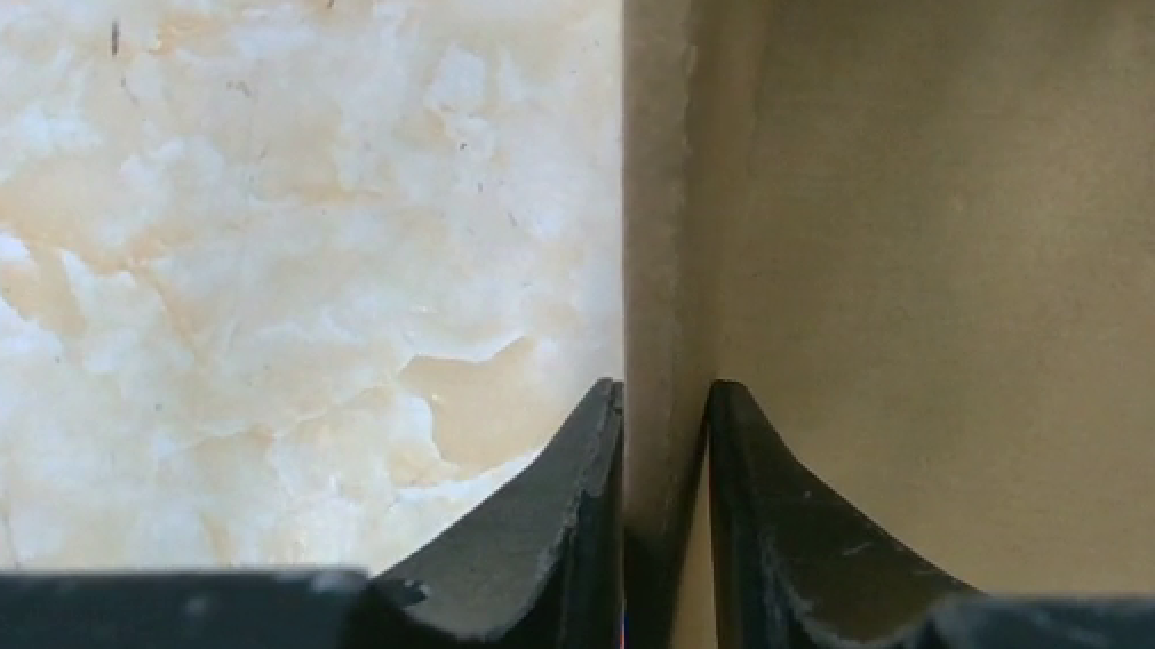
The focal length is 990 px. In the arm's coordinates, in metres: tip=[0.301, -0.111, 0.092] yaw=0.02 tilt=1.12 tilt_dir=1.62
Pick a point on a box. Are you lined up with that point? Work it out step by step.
Box: at (1126, 14)
Spot straight below the gripper: (684, 447)
Gap right in the image ≈ 0.074 m
Gap up in the image ≈ 0.063 m
Image right, in the arm's axes = (cos(yaw), sin(yaw)) = (cos(0.02), sin(0.02)) = (1.000, 0.020)
Image up, in the arm's axes = (-sin(yaw), cos(yaw)) = (-0.020, 1.000)
Move = gap right * image right + gap up * image up = 0.074 * (1.000, 0.020) + 0.063 * (-0.020, 1.000) = (0.073, 0.064) m
Goal = tip + move = (0.301, -0.111) + (0.073, 0.064) = (0.374, -0.047) m
Length of the move = sqrt(0.073^2 + 0.064^2) = 0.097 m
Lined up (within 0.02 m)? 0.097 >= 0.02, so no
